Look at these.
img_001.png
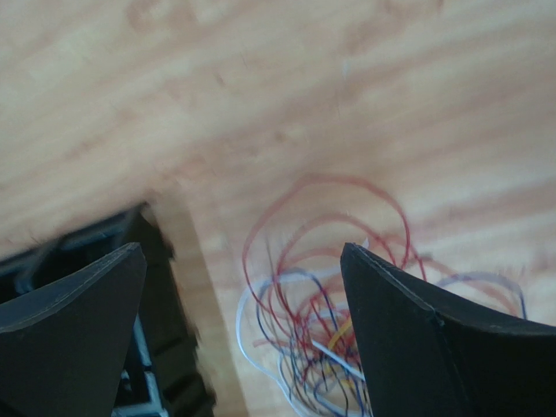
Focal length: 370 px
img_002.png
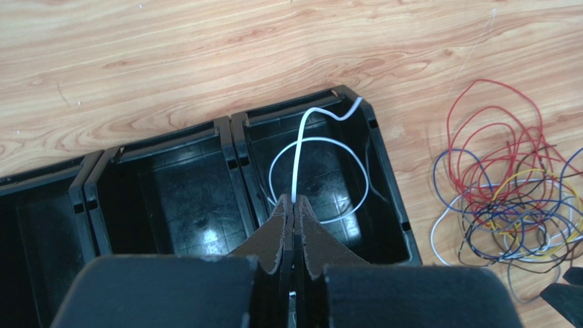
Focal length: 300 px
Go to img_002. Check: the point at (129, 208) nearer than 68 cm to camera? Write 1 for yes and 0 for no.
1
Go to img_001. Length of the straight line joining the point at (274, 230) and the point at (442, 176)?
14.9 cm
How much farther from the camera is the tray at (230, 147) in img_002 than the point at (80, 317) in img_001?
14.9 cm
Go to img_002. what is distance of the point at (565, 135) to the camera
35.1 cm
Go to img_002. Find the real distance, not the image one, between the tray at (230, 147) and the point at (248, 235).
7.2 cm
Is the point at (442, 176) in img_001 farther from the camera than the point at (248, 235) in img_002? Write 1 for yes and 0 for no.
1
